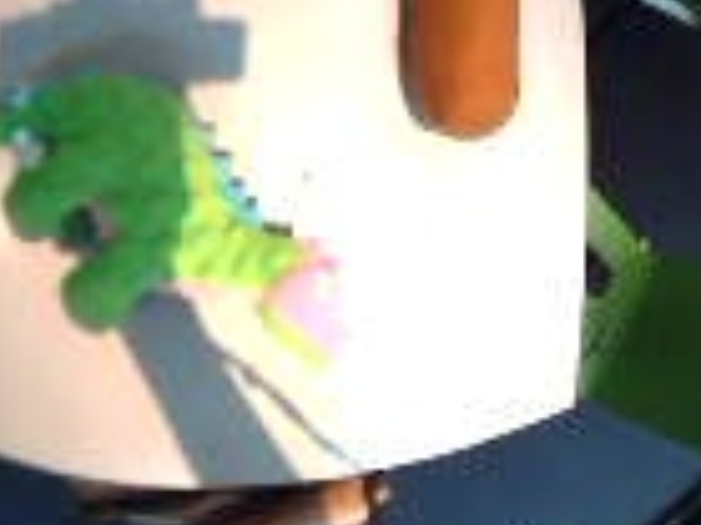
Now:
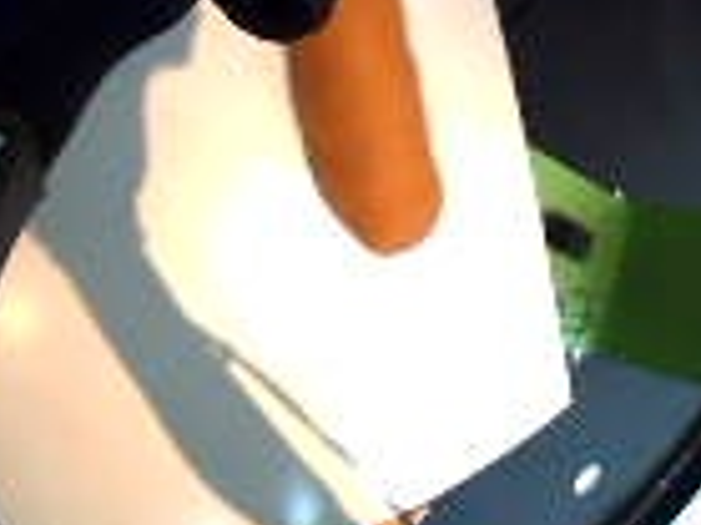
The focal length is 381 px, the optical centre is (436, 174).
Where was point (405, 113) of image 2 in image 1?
[501, 8]
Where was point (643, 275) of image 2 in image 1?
[655, 325]
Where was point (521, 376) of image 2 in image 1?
[536, 337]
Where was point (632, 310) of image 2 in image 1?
[638, 359]
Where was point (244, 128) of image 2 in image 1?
out of view
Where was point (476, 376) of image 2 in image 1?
[493, 326]
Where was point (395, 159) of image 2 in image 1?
[484, 40]
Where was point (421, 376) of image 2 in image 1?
[439, 300]
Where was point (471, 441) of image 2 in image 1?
[467, 407]
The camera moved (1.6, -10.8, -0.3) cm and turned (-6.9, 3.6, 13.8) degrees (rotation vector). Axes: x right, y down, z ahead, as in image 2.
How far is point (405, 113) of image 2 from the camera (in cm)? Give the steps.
Same point in image 1: (501, 8)
Lens distortion: too large to triangulate
Estimated depth ≈ 22.9 cm
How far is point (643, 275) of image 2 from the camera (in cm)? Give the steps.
Same point in image 1: (655, 325)
Lens distortion: too large to triangulate
Estimated depth ≈ 78.9 cm
